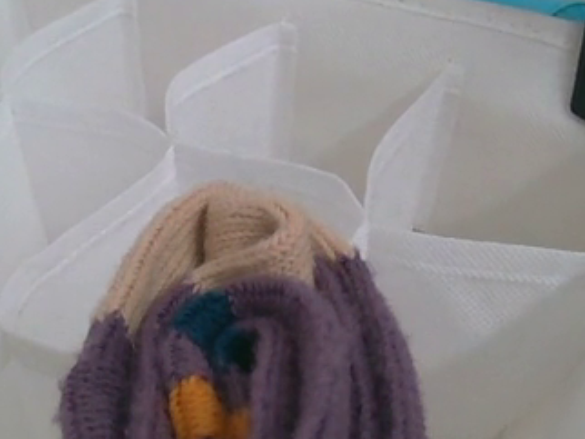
1. What's the camera depth reading for point (396, 253)?
A. 0.12 m
B. 0.19 m
B
2. Which has more distance from the camera: point (525, 323) or point (158, 434)?
A. point (158, 434)
B. point (525, 323)
B
3. Distance from camera to point (575, 294): does it exceed 0.1 m?
A. Yes
B. No
A
